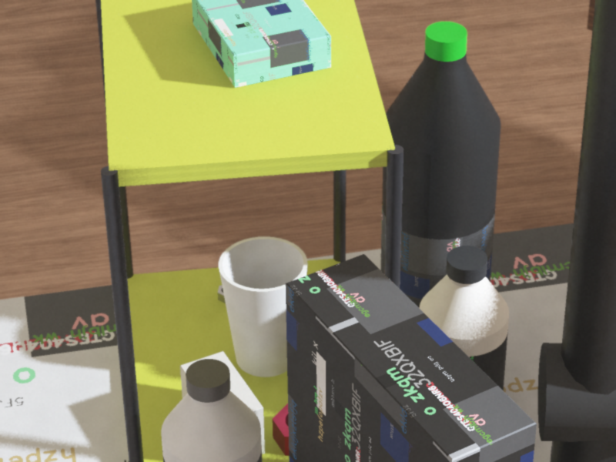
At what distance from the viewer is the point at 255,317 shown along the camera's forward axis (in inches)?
54.38

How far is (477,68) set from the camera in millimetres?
3366

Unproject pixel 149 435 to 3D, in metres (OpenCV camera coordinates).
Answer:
(-0.123, 0.159, 1.375)

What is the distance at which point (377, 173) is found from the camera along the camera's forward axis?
3093mm

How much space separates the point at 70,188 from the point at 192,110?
1.91m

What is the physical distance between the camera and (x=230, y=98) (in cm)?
120.3

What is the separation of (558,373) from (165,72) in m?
0.35

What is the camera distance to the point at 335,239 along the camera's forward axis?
153.5 centimetres

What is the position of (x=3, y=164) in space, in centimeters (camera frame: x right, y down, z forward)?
(-54.0, -11.8, 312.6)

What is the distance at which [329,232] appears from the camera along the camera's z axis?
295.8 centimetres

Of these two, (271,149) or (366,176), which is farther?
(366,176)

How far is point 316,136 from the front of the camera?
1165 millimetres

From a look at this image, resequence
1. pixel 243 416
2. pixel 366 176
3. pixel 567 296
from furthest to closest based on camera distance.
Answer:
1. pixel 366 176
2. pixel 243 416
3. pixel 567 296

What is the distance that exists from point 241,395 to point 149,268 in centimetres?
156.0

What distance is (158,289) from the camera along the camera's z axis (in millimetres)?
1520

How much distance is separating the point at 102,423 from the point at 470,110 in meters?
0.39

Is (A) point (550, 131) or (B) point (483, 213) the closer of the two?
(B) point (483, 213)

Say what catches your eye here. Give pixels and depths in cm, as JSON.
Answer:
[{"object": "box", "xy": [262, 38], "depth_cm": 121.5}]
